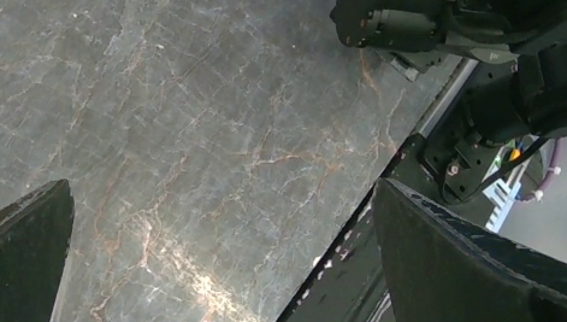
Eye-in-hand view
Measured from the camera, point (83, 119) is 0.38 m away.
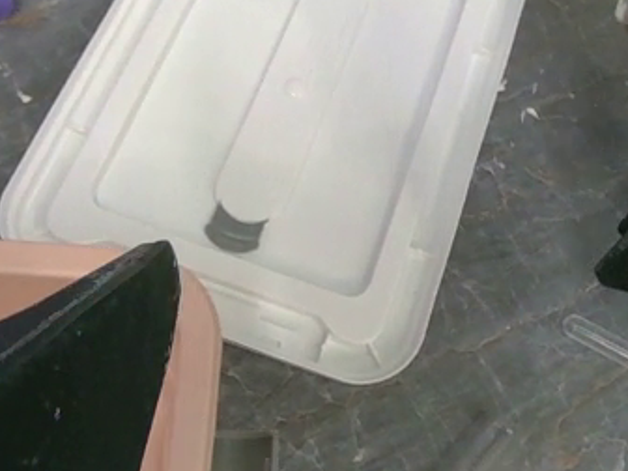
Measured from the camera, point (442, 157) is 0.45 m away.
